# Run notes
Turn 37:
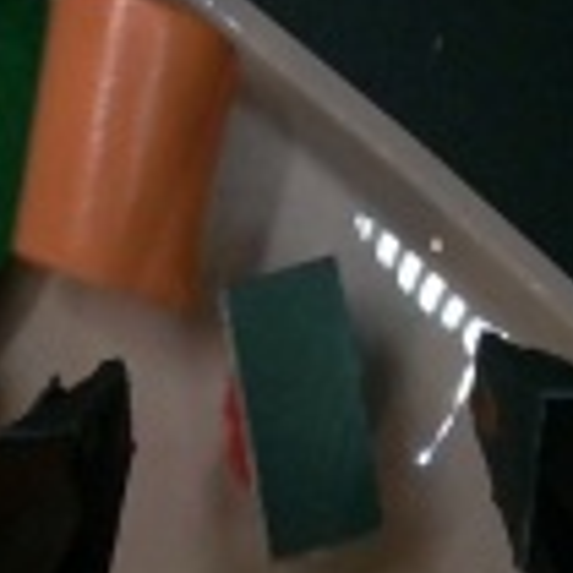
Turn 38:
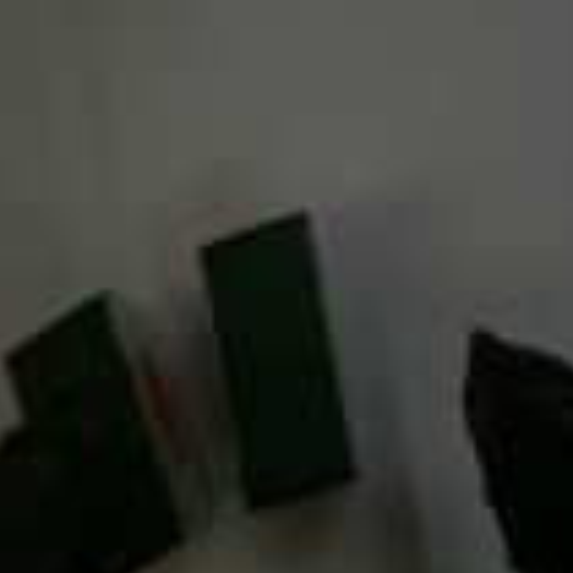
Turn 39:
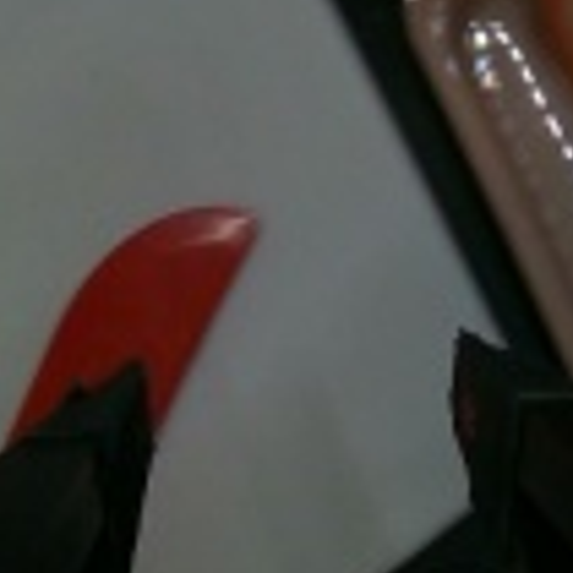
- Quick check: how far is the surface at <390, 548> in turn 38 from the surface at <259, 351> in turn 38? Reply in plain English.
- 5.1 centimeters
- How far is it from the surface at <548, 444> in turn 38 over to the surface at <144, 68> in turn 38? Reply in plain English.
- Roughly 11.6 centimeters in a straight line.
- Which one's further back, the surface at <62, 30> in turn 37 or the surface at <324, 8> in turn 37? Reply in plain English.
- That's the surface at <324, 8> in turn 37.
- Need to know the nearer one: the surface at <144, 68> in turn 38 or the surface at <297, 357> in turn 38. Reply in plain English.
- It looks like the surface at <297, 357> in turn 38 is nearer.
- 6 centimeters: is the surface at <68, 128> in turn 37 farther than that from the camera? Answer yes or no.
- yes
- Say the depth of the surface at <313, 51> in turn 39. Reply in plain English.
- About 25.2 centimeters.
